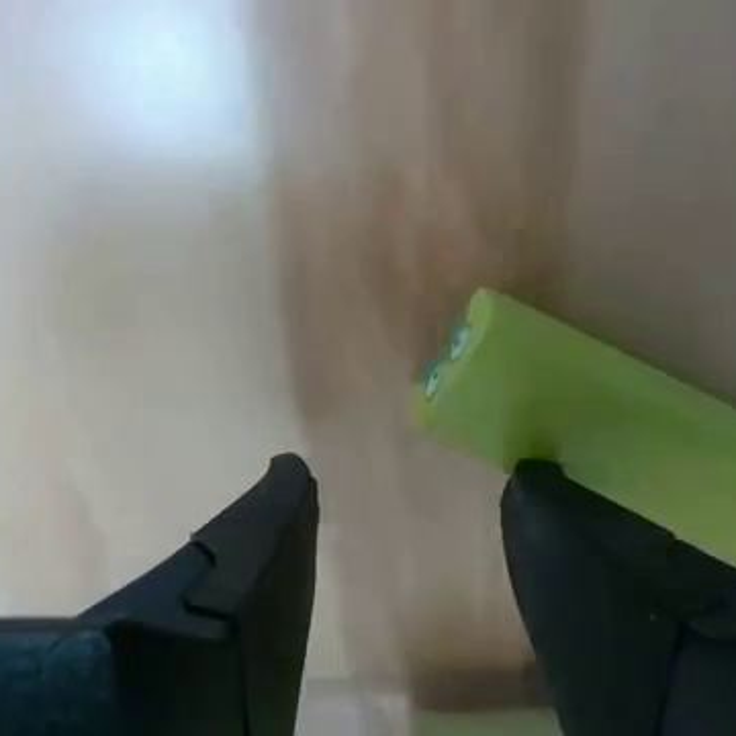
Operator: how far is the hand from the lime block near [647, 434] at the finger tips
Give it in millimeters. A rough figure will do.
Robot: 38 mm.
